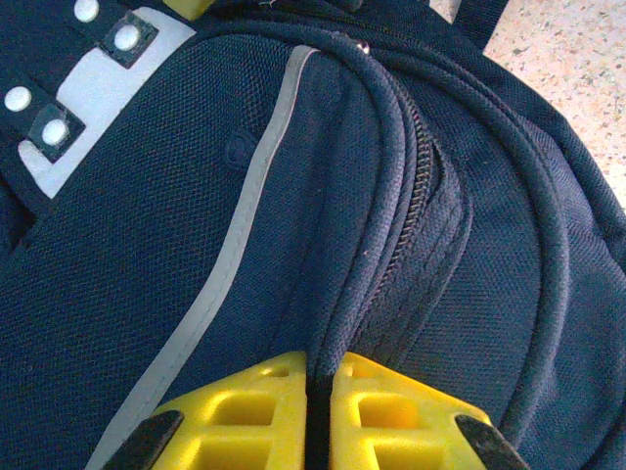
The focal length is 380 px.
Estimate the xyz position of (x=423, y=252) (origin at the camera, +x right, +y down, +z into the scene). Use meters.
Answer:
(0.030, 0.005, 0.105)

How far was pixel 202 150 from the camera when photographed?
131 mm

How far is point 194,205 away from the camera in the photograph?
128 mm

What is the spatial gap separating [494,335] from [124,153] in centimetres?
14.0

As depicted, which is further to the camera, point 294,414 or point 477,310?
point 477,310

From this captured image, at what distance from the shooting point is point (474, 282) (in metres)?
0.112

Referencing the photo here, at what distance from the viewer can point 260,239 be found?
0.389 ft

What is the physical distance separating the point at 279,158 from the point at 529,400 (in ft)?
0.330

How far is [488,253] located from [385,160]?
4.6cm

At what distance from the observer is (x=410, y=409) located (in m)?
0.069

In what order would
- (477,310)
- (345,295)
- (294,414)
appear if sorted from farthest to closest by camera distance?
(477,310) > (345,295) > (294,414)

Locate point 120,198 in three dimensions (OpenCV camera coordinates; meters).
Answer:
(-0.070, -0.013, 0.138)

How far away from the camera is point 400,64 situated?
0.142 m

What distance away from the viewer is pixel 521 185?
0.123 metres

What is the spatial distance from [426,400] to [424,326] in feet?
0.139

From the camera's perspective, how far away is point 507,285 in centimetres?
11.2

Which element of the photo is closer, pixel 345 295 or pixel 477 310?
pixel 345 295

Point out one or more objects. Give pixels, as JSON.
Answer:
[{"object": "zip", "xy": [424, 196]}]
